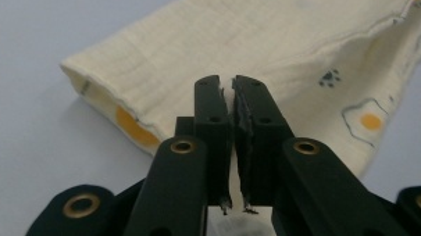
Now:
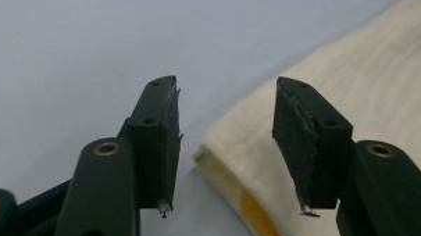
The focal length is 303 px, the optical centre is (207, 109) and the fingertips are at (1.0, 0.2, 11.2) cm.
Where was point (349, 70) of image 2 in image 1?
[197, 8]
